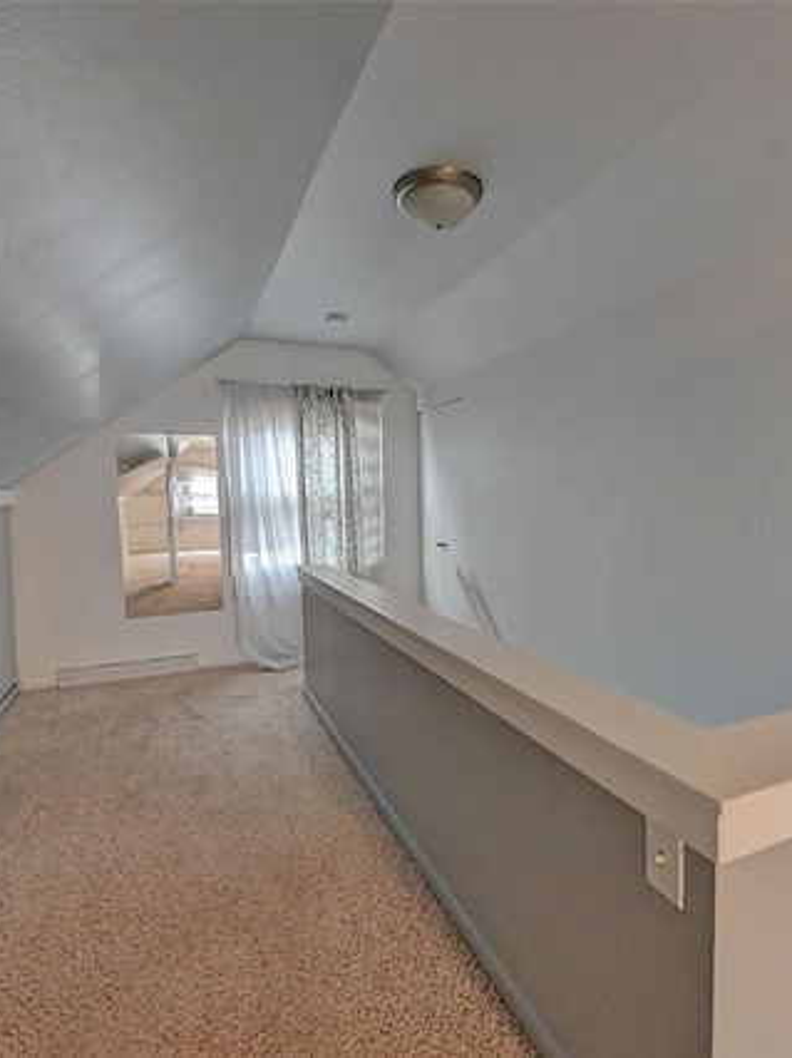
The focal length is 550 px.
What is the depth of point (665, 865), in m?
0.781
